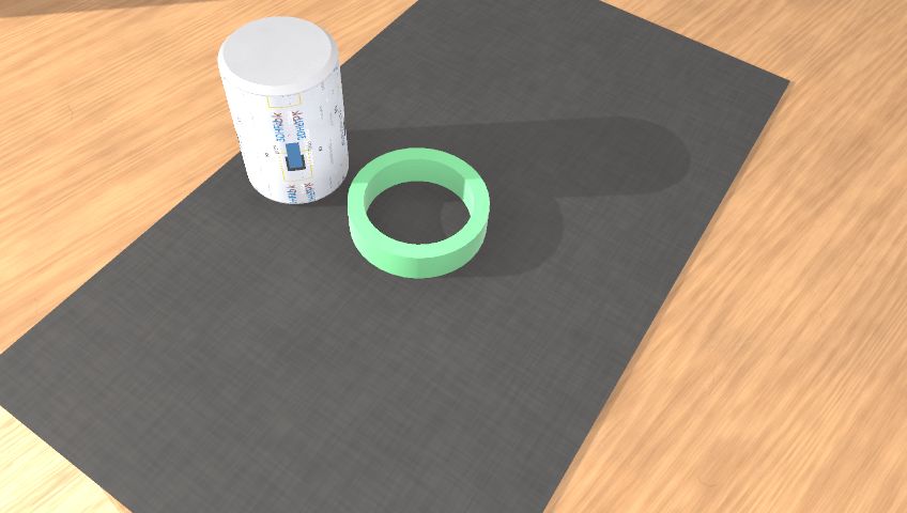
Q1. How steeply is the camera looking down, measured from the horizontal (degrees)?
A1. 55 deg

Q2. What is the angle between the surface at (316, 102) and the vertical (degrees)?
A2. 0 deg

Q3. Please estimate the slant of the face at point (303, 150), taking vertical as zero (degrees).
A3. 0 deg

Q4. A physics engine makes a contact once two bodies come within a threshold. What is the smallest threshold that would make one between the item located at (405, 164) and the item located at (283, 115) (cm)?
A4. 1.5 cm

